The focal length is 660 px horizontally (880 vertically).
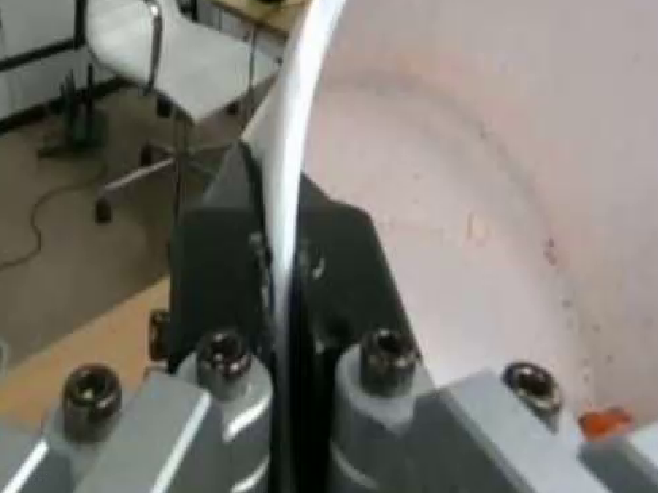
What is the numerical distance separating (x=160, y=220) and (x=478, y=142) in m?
2.335

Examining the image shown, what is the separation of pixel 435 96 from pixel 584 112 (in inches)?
2.05

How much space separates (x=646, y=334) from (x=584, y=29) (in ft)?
0.278

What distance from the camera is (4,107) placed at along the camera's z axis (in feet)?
9.089

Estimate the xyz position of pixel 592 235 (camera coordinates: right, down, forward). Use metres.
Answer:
(0.093, -0.004, 0.261)

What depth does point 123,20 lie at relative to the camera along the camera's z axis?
209.0 cm

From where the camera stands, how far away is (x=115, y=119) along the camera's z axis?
3.052m

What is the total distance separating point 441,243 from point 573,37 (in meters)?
0.067

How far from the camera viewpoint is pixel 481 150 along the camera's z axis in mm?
249

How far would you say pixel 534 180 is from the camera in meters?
0.257

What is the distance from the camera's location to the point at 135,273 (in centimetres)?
223.4

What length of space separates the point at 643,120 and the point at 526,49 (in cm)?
4.5

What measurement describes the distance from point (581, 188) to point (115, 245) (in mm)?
2264

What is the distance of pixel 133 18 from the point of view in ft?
6.853

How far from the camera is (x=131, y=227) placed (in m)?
2.439

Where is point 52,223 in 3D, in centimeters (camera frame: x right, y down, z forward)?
(-106.7, -6.4, 239.5)

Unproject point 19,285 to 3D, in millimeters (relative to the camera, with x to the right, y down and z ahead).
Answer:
(-1060, 105, 2116)

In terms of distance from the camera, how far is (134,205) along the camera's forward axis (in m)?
2.547
